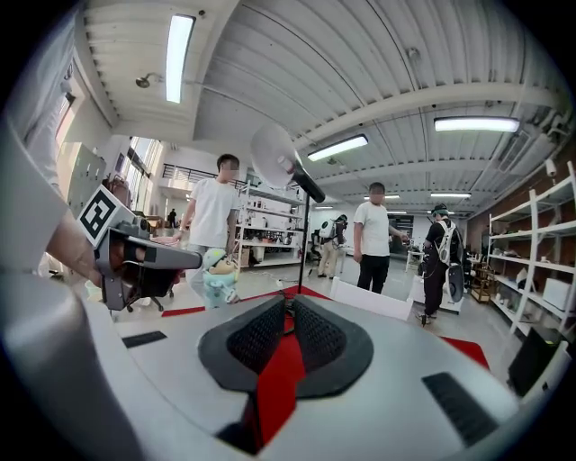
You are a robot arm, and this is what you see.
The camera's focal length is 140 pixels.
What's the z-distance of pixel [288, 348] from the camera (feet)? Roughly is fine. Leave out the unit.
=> 1
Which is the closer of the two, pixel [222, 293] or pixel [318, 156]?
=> pixel [222, 293]
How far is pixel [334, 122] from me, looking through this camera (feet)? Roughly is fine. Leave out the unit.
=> 6
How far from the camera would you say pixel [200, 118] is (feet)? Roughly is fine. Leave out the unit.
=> 6
